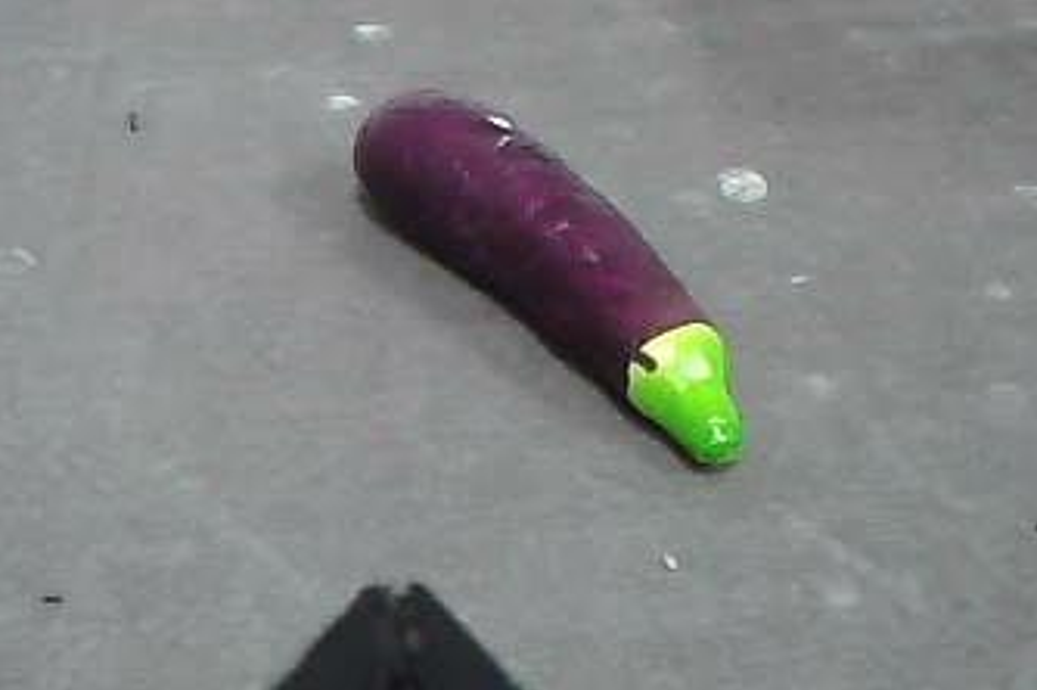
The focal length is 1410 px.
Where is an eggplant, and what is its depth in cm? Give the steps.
Pixel: (454, 175)
Endpoints: (525, 321), (611, 207)
Size in the image = √((611 - 525)² + (321 - 207)²) = 143 px
Physical size ≈ 3.9 cm
Distance from the camera = focal length × physical size / size in the image = 1410 × 3.9 / 143 = 38.5 cm
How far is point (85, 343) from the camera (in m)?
0.39
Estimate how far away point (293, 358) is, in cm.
37.9
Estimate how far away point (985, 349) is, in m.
0.38
